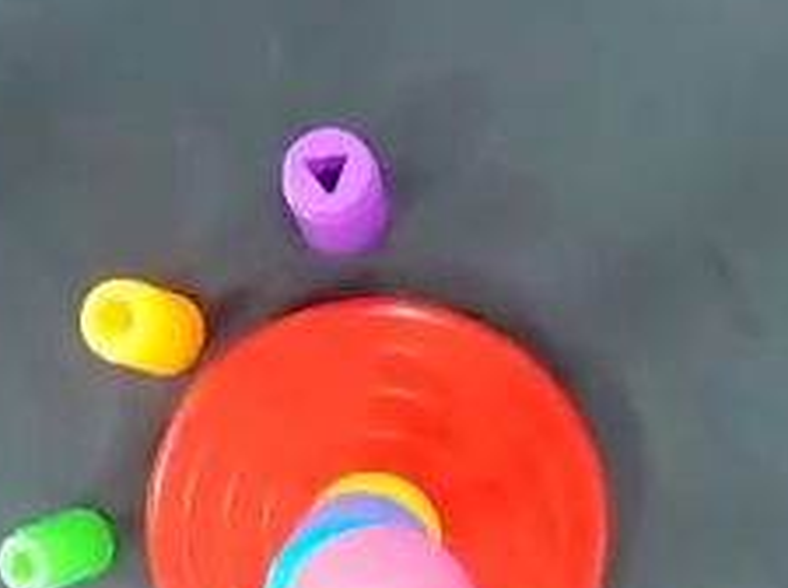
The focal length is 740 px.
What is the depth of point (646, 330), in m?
0.276
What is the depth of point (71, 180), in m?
0.284
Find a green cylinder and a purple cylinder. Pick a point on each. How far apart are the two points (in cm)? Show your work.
Green cylinder: at (68, 547), depth: about 24.6 cm
Purple cylinder: at (330, 173), depth: about 23.7 cm
Difference in the image plane: about 16.2 cm
Depth difference = 24.6 - 23.7 = 0.9 cm
Total distance = sqrt(difference in the image plane^2 + depth difference^2) = sqrt(16.2^2 + 0.9^2) = 16.2 cm
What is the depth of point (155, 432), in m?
0.280
